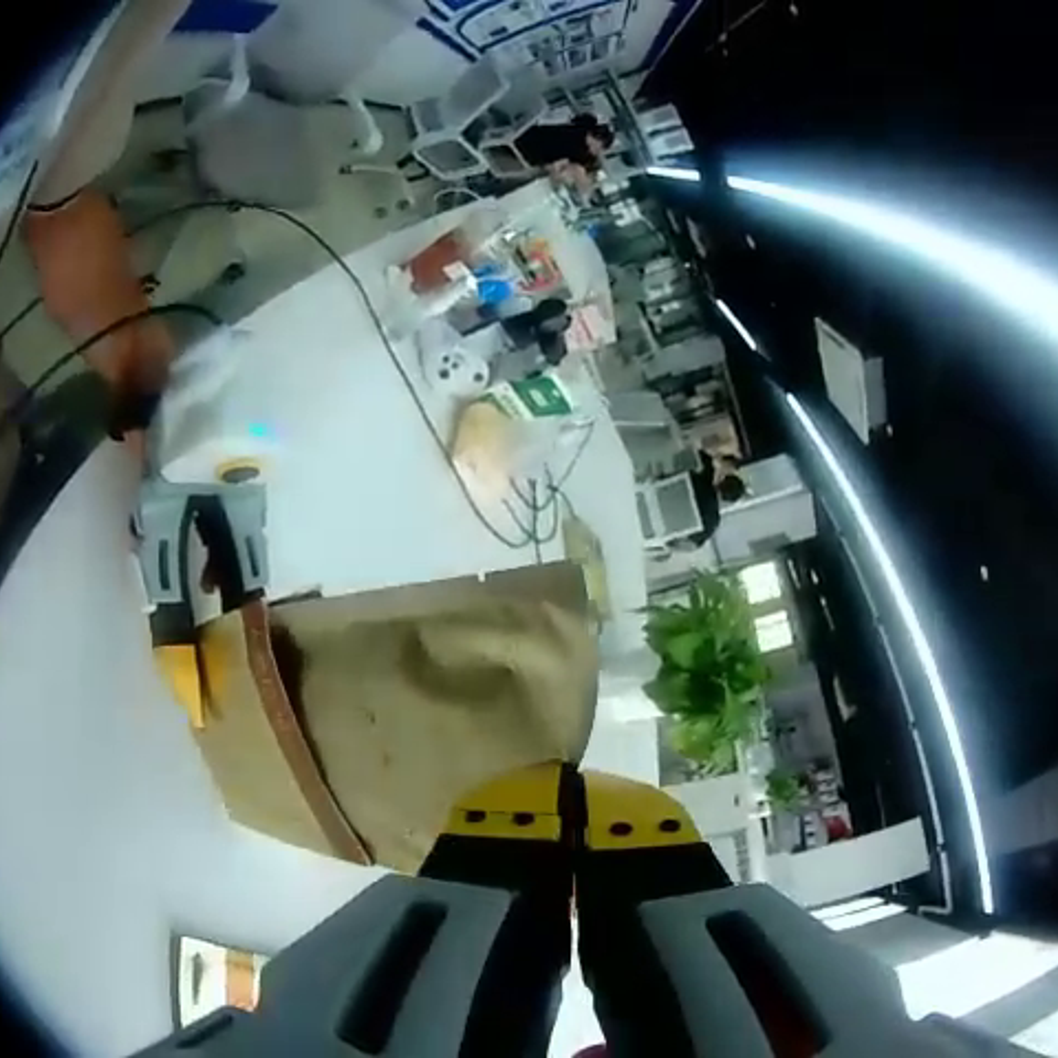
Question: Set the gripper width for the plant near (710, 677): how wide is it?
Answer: 21.4 cm

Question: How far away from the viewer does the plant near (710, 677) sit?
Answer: 76.0 cm

